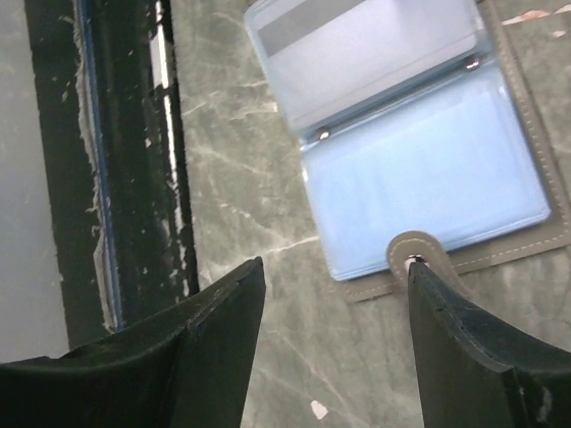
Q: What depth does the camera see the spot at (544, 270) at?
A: Approximately 16.2 cm.
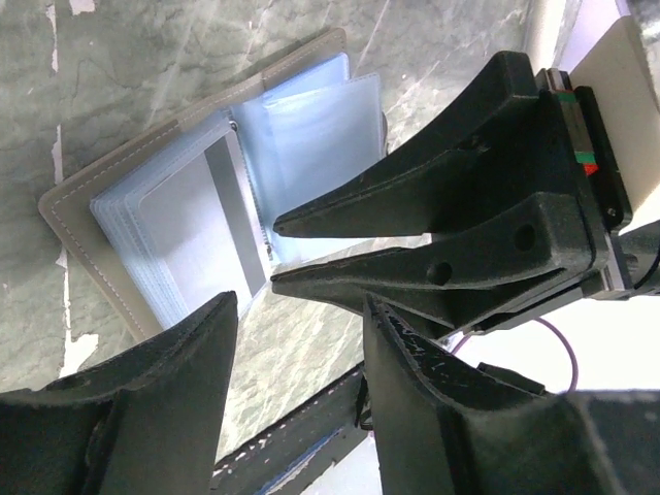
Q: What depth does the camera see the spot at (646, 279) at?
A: Approximately 16.6 cm.
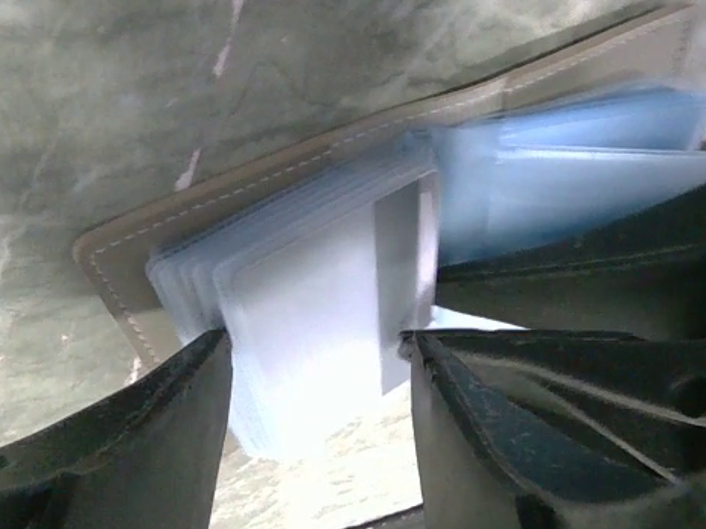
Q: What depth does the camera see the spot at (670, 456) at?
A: Approximately 14.4 cm.
